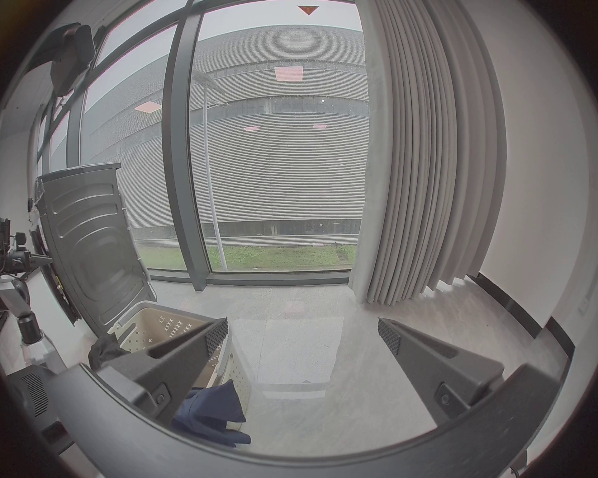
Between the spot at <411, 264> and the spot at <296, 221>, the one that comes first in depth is the spot at <411, 264>.
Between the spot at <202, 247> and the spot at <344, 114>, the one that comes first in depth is the spot at <344, 114>.
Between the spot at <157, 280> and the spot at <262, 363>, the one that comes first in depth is the spot at <262, 363>.
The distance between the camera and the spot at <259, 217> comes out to 943 mm.
